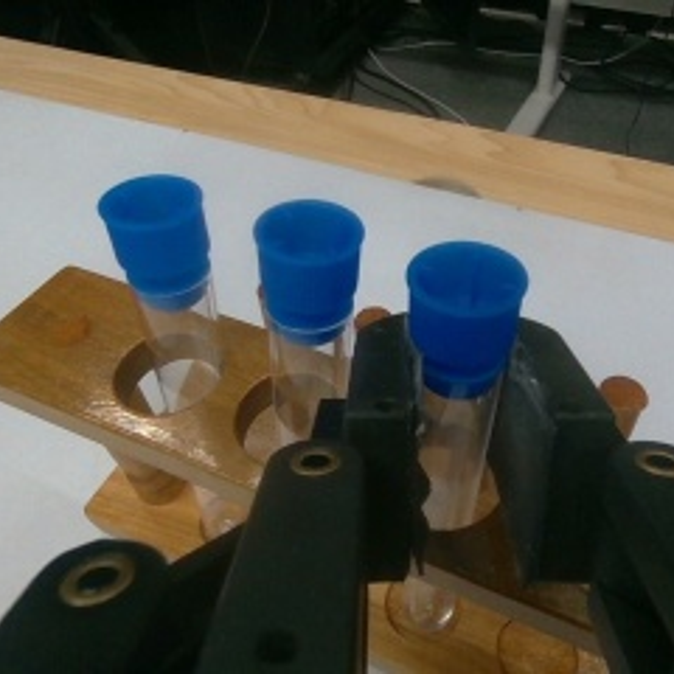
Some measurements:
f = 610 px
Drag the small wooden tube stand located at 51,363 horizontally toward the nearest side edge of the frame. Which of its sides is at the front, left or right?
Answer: left
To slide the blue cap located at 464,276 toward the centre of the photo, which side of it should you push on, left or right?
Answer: right
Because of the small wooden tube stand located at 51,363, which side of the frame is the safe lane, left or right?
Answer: right
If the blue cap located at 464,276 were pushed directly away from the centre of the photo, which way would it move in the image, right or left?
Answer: right
